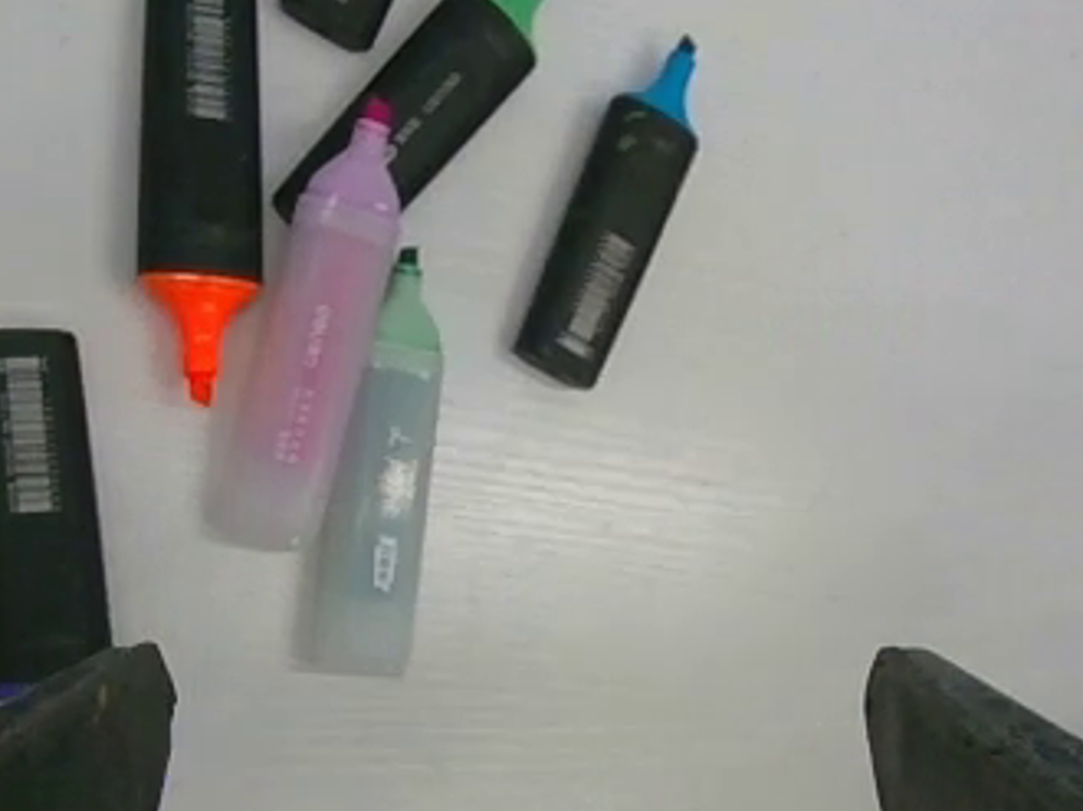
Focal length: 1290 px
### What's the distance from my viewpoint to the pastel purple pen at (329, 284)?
~11.1 inches.

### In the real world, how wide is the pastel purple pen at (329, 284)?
~0.9 inches.

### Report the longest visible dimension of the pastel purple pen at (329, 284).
~4.1 inches.

